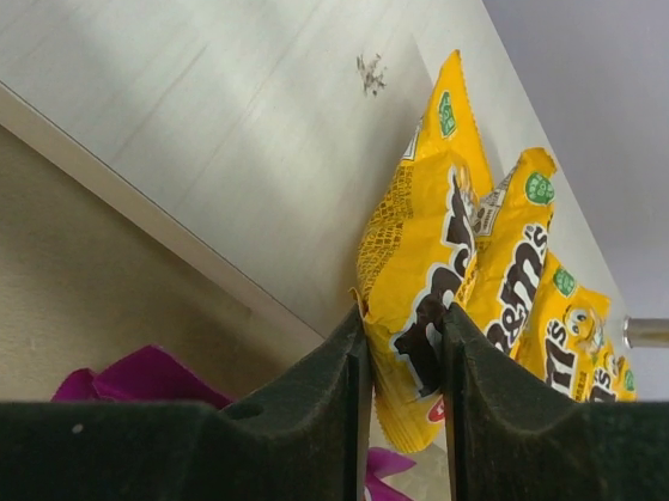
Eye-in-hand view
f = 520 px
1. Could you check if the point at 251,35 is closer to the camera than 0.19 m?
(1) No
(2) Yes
2
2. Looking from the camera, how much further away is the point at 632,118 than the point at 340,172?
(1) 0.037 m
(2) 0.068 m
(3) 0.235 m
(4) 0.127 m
3
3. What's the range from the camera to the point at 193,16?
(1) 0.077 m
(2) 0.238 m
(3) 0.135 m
3
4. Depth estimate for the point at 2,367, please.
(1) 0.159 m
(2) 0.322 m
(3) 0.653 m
1
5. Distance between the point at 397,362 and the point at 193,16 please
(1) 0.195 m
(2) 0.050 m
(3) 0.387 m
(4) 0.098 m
4
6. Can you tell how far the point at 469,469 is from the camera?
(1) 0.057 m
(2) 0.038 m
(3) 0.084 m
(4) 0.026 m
3
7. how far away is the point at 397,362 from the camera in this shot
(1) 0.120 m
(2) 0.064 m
1
